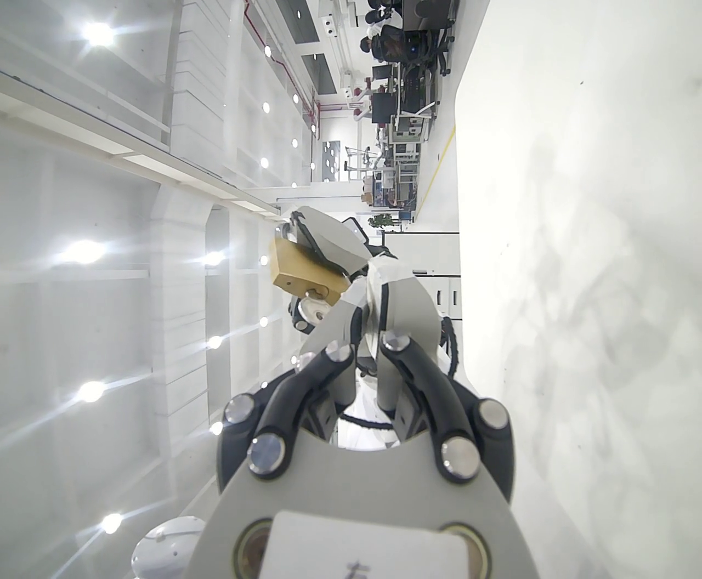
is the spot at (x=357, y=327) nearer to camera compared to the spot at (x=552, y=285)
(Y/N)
Y
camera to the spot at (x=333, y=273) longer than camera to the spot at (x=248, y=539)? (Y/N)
Y
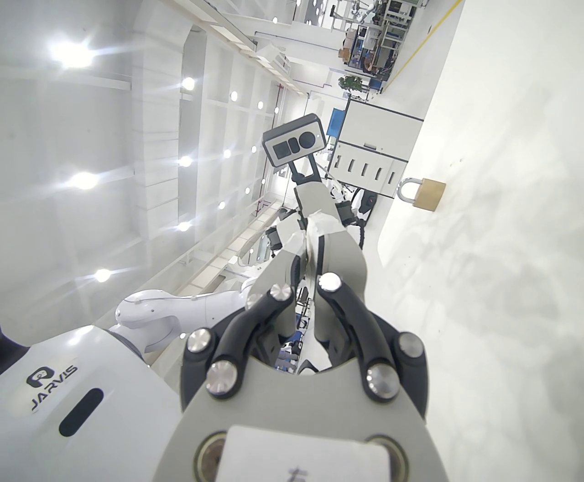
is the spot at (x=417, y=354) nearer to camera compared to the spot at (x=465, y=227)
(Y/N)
Y
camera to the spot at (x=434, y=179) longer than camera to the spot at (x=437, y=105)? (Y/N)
N
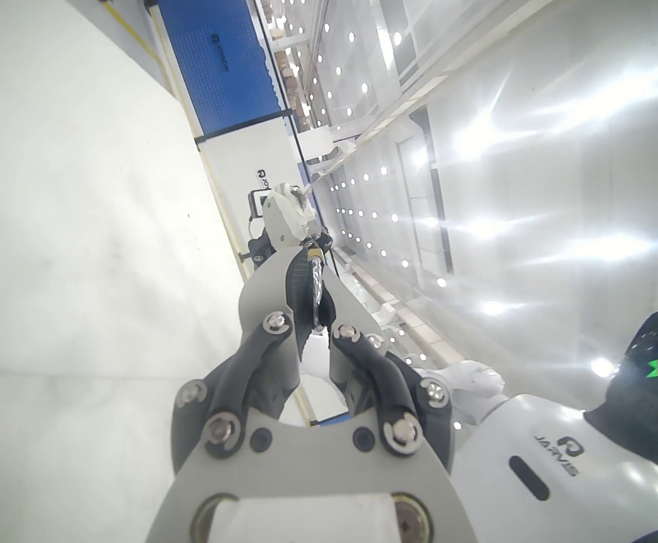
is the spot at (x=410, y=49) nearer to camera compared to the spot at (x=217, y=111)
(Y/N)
N
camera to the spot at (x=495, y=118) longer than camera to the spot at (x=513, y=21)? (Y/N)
Y
